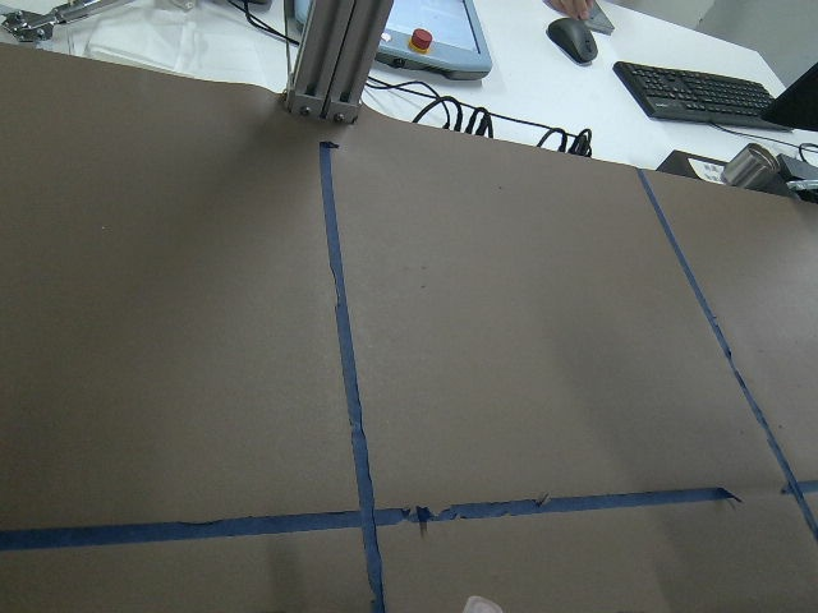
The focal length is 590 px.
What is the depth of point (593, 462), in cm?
45.6
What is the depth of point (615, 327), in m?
0.55
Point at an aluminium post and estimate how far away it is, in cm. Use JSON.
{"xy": [336, 58], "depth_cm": 51.4}
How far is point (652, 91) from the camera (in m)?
1.06
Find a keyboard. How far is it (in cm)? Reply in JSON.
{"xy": [695, 92], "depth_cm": 113.0}
